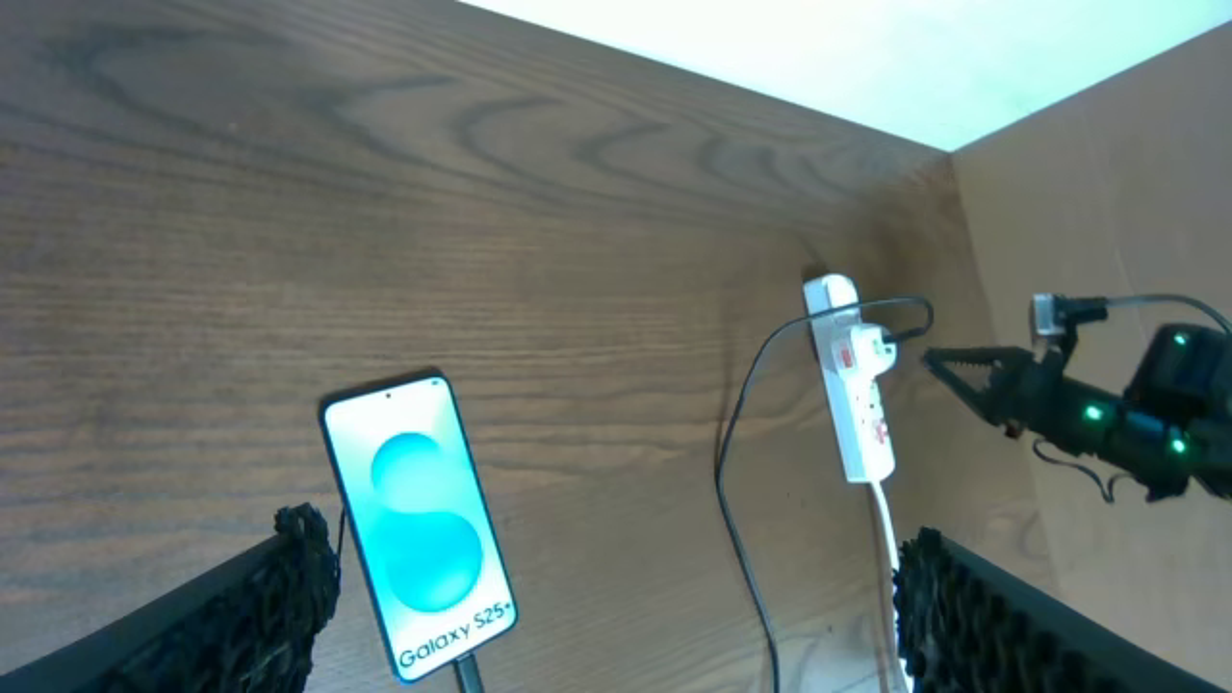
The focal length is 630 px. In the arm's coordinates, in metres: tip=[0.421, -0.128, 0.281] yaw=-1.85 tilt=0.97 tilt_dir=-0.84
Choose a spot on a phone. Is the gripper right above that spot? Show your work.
Phone: at (391, 422)
Where the gripper would land: (271, 553)
Gap right in the image ≈ 0.048 m
Gap up in the image ≈ 0.071 m
Image right, in the arm's axes = (cos(yaw), sin(yaw)) = (cos(-1.85), sin(-1.85)) = (-0.276, -0.961)
Image up, in the arm's axes = (-sin(yaw), cos(yaw)) = (0.961, -0.276)
Move = gap right * image right + gap up * image up = 0.048 * (-0.276, -0.961) + 0.071 * (0.961, -0.276) = (0.055, -0.066) m
New position = tip + move = (0.421, -0.128) + (0.055, -0.066) = (0.476, -0.194) m
Length of the move = sqrt(0.055^2 + (-0.066)^2) = 0.086 m
Lined up (within 0.02 m)? 0.086 >= 0.02, so no
